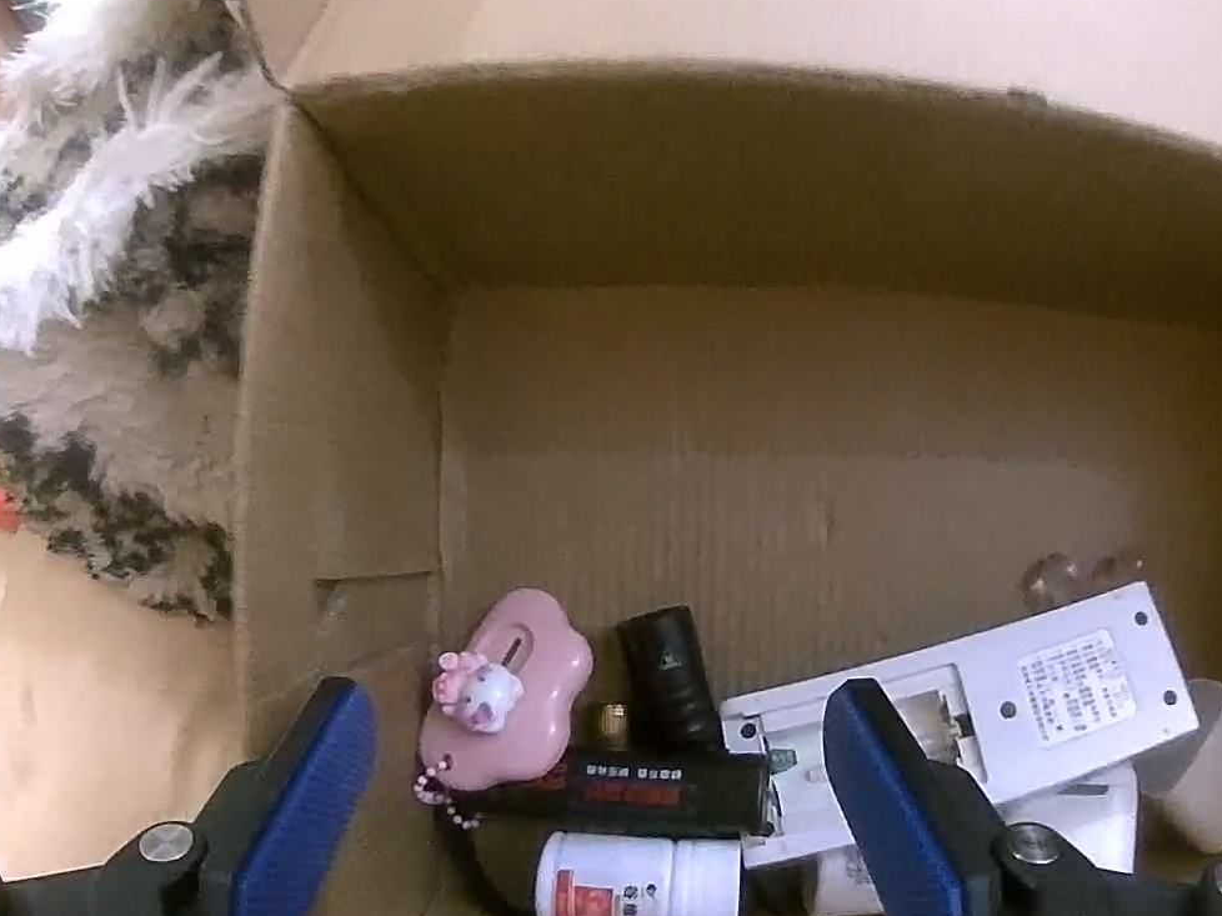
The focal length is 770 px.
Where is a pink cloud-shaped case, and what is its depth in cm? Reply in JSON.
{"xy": [527, 695], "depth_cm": 17.7}
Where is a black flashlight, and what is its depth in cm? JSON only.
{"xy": [665, 670], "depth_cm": 18.2}
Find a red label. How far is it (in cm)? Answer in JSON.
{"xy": [659, 795], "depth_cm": 16.8}
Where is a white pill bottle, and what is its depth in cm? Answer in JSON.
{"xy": [640, 901], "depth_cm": 15.3}
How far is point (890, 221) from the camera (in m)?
0.153
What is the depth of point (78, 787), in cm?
20.1
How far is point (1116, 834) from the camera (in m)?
0.147
